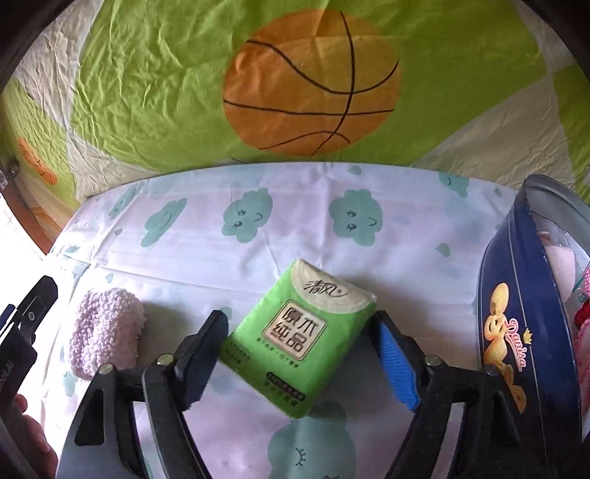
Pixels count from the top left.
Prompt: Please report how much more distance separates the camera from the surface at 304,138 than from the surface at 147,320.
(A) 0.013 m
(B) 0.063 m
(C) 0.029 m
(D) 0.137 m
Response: B

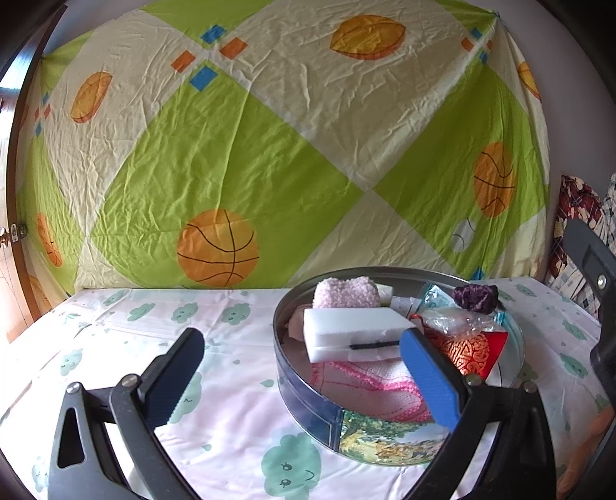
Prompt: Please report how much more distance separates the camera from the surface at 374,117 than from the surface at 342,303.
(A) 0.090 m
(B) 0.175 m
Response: A

